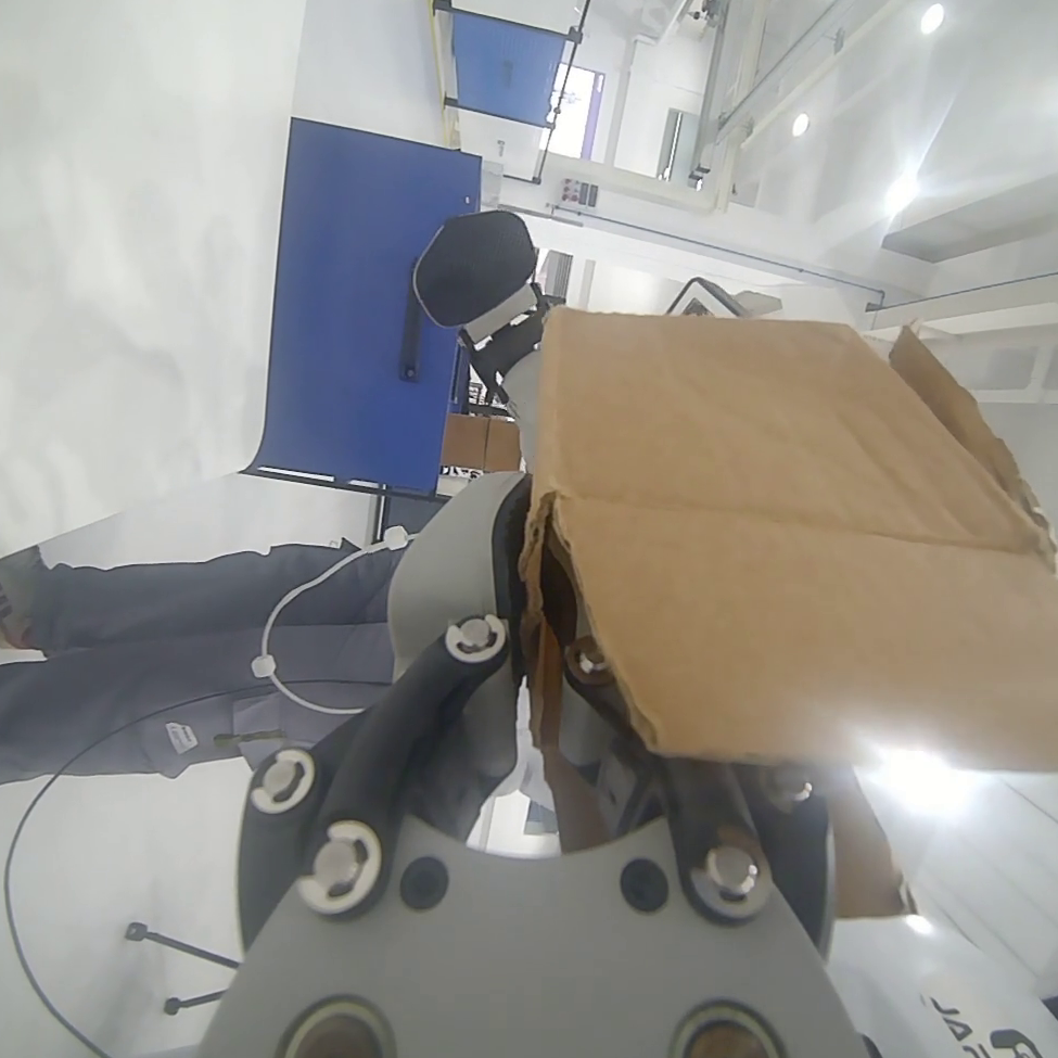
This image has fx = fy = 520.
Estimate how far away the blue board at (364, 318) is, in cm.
59.8
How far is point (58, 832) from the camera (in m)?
1.227
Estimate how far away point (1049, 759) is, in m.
0.072
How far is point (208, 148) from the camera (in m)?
0.362
